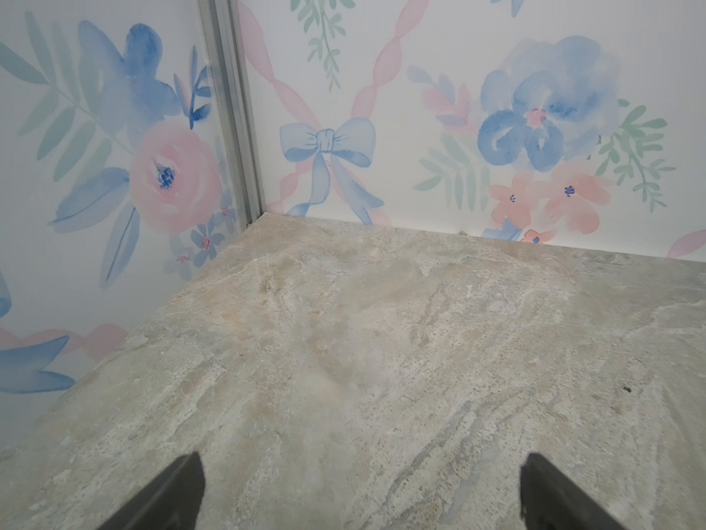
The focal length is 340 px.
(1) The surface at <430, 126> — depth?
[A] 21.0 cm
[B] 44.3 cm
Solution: B
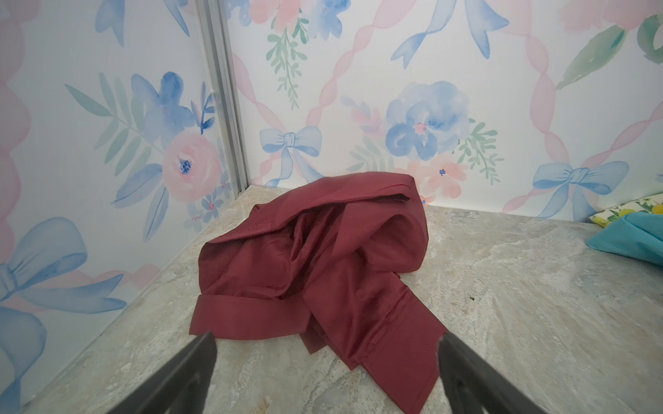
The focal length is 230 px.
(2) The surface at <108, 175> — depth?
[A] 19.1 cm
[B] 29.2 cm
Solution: B
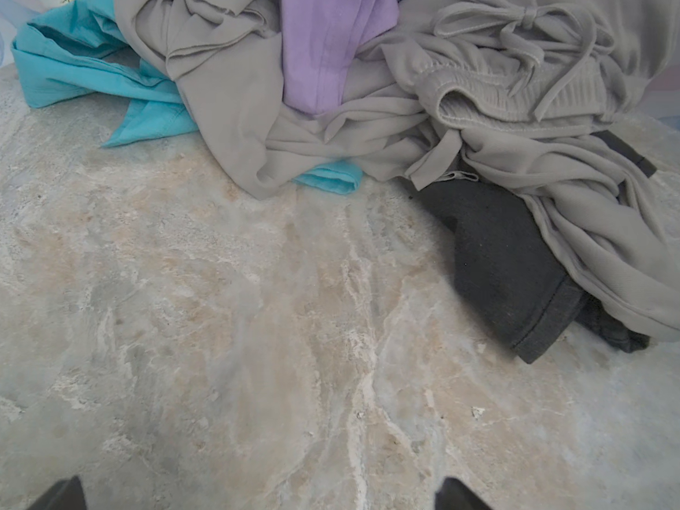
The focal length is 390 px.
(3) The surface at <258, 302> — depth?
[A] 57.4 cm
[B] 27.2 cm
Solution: B
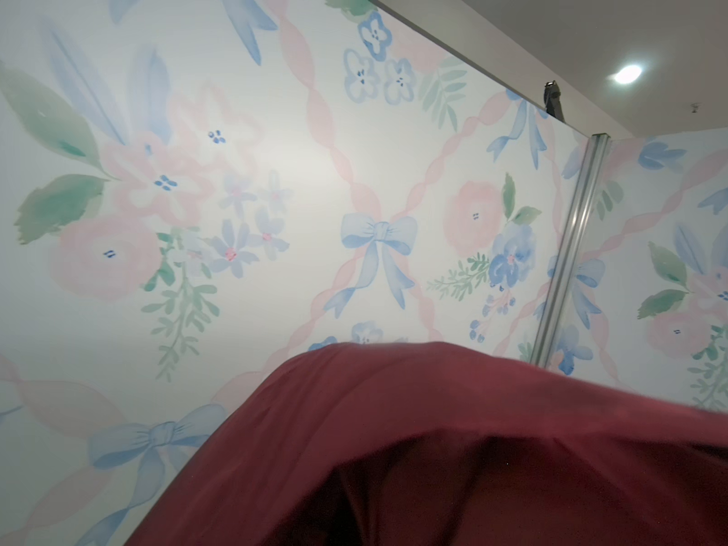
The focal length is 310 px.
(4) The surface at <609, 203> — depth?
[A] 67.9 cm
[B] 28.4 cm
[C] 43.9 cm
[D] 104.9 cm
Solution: A
